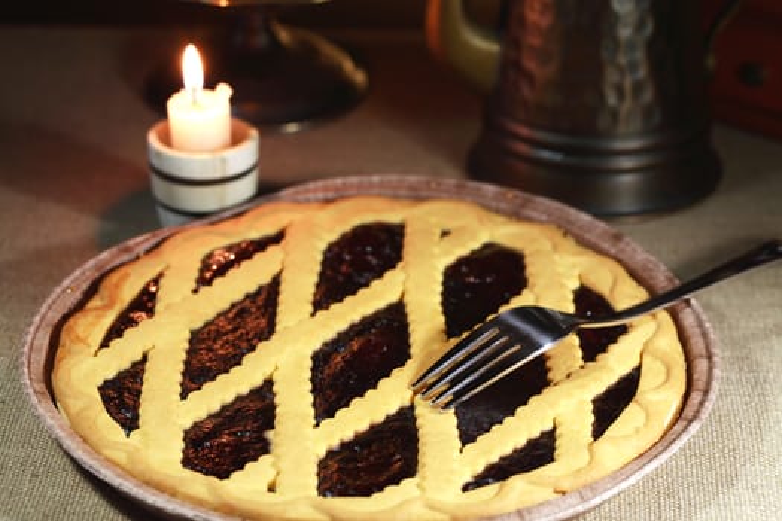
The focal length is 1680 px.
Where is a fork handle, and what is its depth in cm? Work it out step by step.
Location: (694, 285)
Edge pixels: (581, 326), (781, 246)
Span in pixels = sqrt((781 - 581)^2 + (326 - 246)^2) = 215 px
Actual span: about 8.2 cm
Distance from the camera = focal length * actual span / span in pixels = 1680 * 8.2 / 215 = 64.1 cm
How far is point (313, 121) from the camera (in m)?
0.847
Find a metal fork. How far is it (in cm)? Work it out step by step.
Location: (544, 332)
Edge pixels: (413, 386), (779, 246)
Span in pixels = sqrt((779 - 413)^2 + (386 - 246)^2) = 392 px
Actual span: about 14.2 cm
Distance from the camera = focal length * actual span / span in pixels = 1680 * 14.2 / 392 = 60.9 cm
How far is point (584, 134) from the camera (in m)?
0.728
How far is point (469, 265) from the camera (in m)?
0.681
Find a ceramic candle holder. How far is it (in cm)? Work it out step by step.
Location: (201, 174)
Edge pixels: (152, 186), (256, 160)
Span in pixels = sqrt((256 - 152)^2 + (186 - 160)^2) = 107 px
Actual span: about 4.5 cm
Distance from the camera = focal length * actual span / span in pixels = 1680 * 4.5 / 107 = 70.7 cm
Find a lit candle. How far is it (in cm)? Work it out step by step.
Location: (198, 110)
Edge pixels: (191, 43), (203, 151)
Span in pixels = sqrt((203 - 191)^2 + (151 - 43)^2) = 109 px
Actual span: about 4.5 cm
Distance from the camera = focal length * actual span / span in pixels = 1680 * 4.5 / 109 = 69.4 cm
